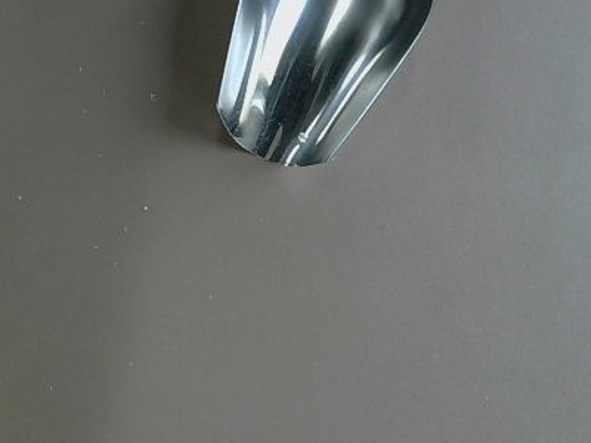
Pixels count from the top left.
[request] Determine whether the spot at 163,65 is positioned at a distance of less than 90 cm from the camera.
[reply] Yes.
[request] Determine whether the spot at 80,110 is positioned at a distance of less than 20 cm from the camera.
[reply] No.
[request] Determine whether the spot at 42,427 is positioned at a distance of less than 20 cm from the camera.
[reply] No.
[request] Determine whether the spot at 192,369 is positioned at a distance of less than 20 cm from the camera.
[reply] No.
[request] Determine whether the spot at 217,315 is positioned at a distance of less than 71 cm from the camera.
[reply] Yes.
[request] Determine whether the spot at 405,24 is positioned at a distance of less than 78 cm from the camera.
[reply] Yes.
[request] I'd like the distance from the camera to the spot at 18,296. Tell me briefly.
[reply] About 37.7 cm.
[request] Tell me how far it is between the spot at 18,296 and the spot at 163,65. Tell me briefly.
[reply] approx 15.2 cm
